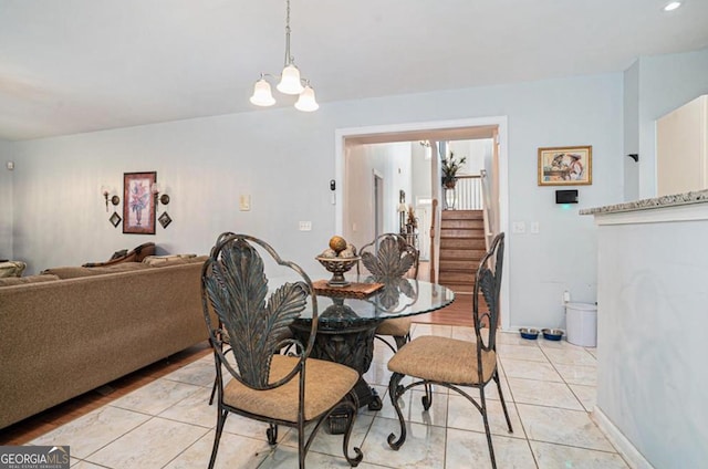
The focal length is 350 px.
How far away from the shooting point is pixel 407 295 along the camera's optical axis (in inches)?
78.2

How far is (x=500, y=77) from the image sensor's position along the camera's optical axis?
3398 millimetres

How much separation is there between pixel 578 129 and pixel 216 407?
386 centimetres

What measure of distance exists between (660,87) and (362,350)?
11.1ft

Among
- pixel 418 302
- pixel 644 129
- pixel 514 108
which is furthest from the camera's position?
pixel 514 108

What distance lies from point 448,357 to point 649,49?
3151 millimetres

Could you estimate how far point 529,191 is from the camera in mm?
3510

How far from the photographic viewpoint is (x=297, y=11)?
231 cm

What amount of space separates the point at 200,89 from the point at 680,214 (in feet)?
13.1

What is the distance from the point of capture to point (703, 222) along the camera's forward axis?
112 cm

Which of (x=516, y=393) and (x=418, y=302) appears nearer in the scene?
(x=418, y=302)

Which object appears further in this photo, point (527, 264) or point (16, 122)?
point (16, 122)

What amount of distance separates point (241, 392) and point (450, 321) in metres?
3.00

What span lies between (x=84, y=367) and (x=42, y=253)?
5.14 metres

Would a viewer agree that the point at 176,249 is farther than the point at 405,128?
Yes

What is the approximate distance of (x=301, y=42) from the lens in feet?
8.91

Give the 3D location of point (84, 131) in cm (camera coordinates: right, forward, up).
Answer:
(-415, 536, 160)

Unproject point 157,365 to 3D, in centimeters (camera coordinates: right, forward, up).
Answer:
(-156, 276, -104)

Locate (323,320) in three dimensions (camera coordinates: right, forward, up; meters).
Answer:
(-0.13, 1.46, -0.36)

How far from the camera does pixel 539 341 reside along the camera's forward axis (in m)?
3.28

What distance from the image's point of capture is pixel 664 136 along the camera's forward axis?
2830 millimetres

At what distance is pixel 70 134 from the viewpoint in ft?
18.1

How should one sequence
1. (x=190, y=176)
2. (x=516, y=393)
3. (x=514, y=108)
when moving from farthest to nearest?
1. (x=190, y=176)
2. (x=514, y=108)
3. (x=516, y=393)
